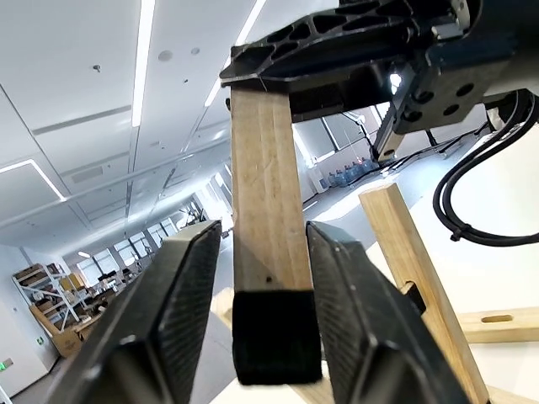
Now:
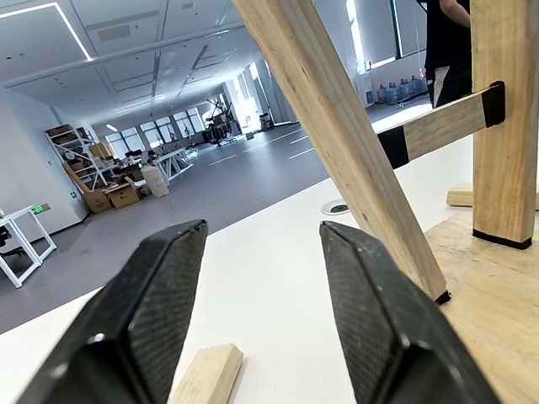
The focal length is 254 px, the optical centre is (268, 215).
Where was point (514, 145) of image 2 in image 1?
[441, 327]
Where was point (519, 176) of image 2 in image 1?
[454, 351]
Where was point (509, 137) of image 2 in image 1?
[434, 321]
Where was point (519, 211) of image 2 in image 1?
[467, 379]
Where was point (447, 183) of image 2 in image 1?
hidden
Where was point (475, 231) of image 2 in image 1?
hidden
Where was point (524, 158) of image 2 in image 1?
[452, 338]
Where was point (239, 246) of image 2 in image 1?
out of view
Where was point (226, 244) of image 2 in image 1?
out of view
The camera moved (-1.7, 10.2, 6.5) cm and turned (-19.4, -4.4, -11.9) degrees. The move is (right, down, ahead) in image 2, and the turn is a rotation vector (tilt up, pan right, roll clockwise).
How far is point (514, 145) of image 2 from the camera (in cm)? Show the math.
Same point in image 1: (441, 327)
Lens distortion: small
Without the rotation = (441, 327) rotated by (19.4, 4.4, 11.9) degrees = (433, 270)
Shift in y = 270 - 145 = 125 px
Pixels from centre = 270 - 215 = 55 px
Depth = (focal length * move down - pixels from centre * move ahead) / shift = (254 * 10.2 - 55 * 6.5) / 125 = (2590.8 - 357.5) / 125 = 2233.3 / 125 = 17.9 cm
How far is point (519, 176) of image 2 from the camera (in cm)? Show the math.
Same point in image 1: (454, 351)
Lens distortion: small
Without the rotation = (454, 351) rotated by (19.4, 4.4, 11.9) degrees = (436, 292)
Shift in y = 292 - 176 = 116 px
Pixels from centre = 292 - 215 = 77 px
Depth = (focal length * move down - pixels from centre * move ahead) / shift = (254 * 10.2 - 77 * 6.5) / 116 = (2590.8 - 500.5) / 116 = 2090.3 / 116 = 18.0 cm
